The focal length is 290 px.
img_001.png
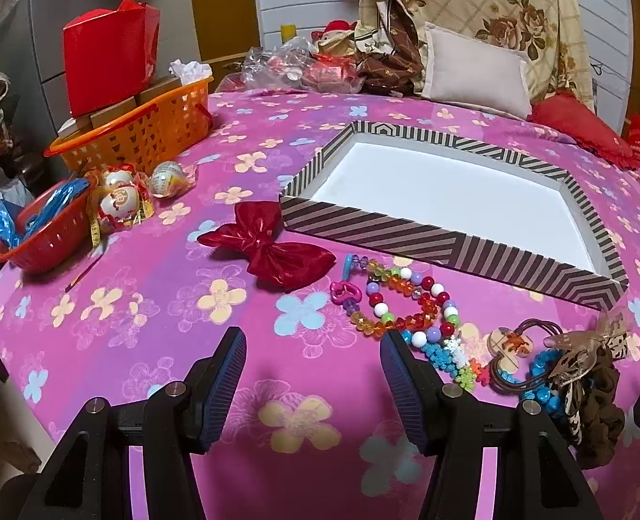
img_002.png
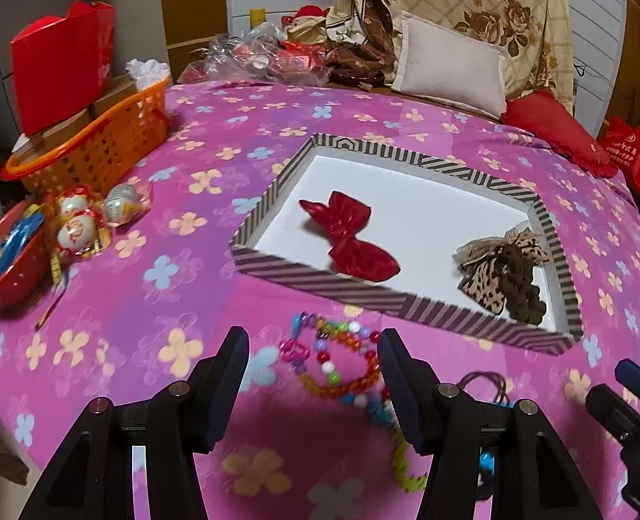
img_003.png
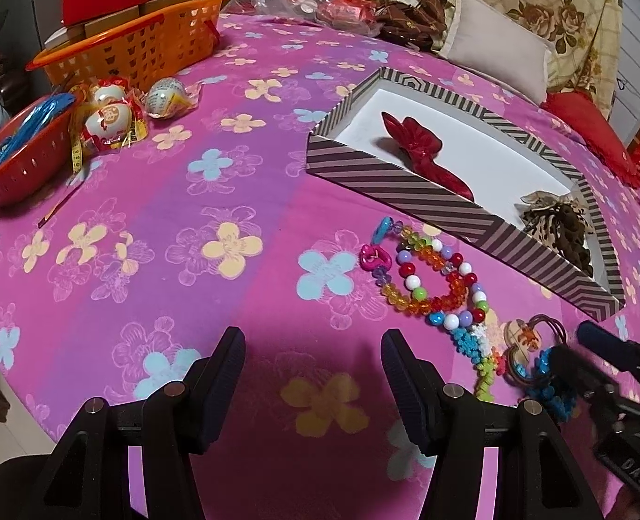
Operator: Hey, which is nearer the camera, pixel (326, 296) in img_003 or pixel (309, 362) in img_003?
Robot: Pixel (309, 362) in img_003.
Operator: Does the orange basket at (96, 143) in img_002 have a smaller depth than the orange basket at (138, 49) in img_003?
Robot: No.
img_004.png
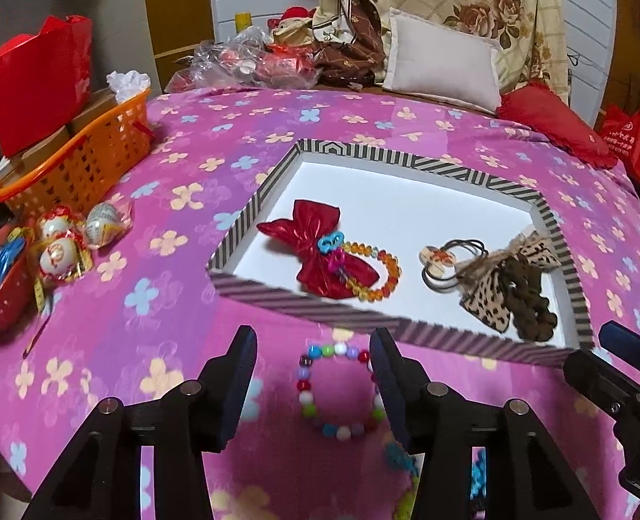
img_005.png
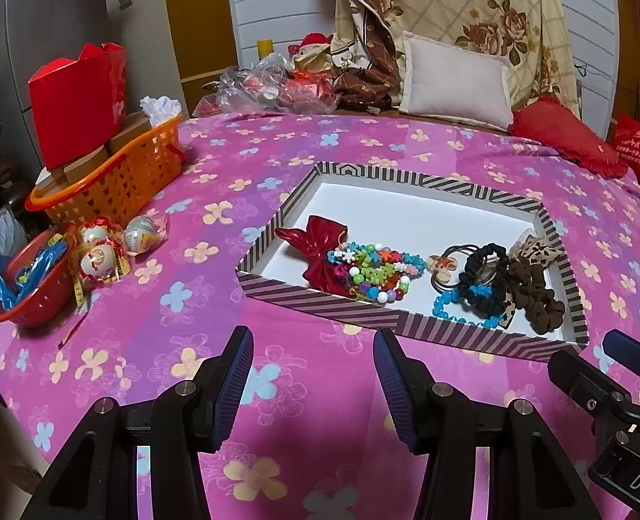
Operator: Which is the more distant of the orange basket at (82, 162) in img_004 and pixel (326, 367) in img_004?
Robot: The orange basket at (82, 162) in img_004.
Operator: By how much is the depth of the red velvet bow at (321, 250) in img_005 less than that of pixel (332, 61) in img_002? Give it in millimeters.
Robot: 484 millimetres.
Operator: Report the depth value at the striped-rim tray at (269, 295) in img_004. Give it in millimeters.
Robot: Roughly 203 millimetres.
